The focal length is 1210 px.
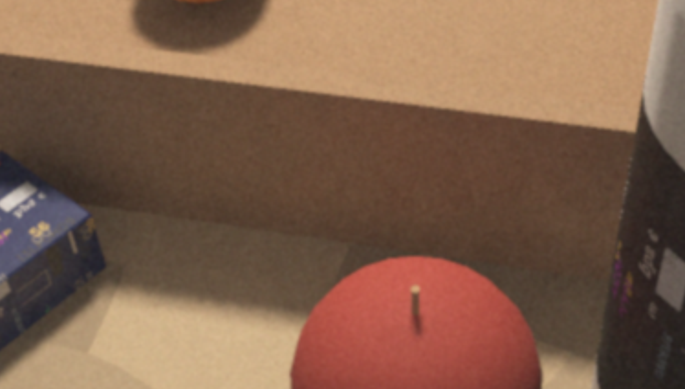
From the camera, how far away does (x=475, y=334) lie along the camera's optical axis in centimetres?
34.2

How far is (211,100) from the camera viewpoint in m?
0.416

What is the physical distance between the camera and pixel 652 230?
0.290 metres

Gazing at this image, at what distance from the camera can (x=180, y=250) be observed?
456mm

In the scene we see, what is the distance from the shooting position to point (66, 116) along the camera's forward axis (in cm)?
43.9

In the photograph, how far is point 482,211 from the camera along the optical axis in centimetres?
42.6

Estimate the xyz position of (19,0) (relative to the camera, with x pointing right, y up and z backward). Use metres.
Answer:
(-0.149, 0.089, -0.560)

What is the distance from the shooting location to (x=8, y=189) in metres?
0.440

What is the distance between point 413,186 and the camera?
0.424 metres

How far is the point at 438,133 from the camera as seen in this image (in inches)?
15.84
